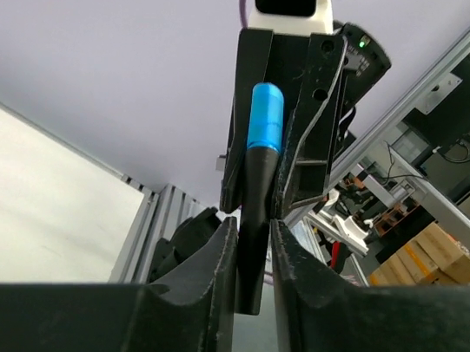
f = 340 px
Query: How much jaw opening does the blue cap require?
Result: 1.6 cm
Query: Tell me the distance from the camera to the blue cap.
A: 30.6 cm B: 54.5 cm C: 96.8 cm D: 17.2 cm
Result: D
